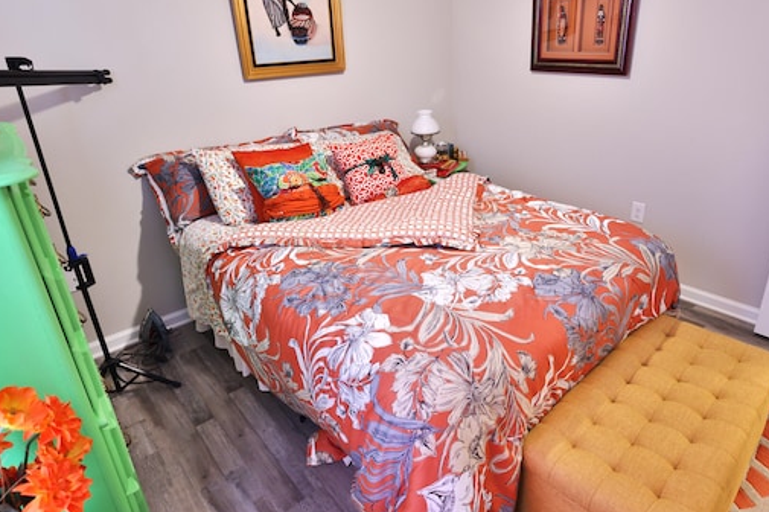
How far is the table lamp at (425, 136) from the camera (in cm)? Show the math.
Endpoints: (425, 109), (425, 164)
Actual size: about 36.6 cm
Size in the image = 164 - 109 = 55 px
Focal length: about 480 px
Distance = focal length * actual size / size in the image = 480 * 36.6 / 55 = 319.4 cm
